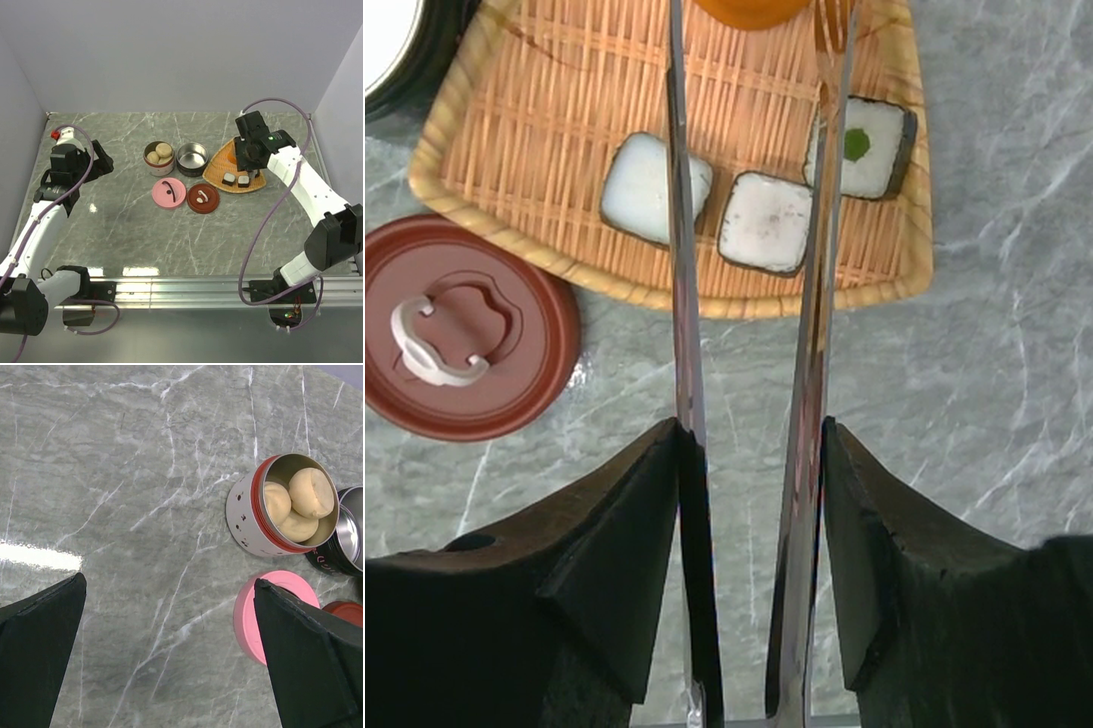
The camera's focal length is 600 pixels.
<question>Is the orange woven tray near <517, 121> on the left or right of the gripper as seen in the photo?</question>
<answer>Left.</answer>
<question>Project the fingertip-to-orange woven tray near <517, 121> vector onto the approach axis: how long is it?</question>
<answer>16.3 cm.</answer>
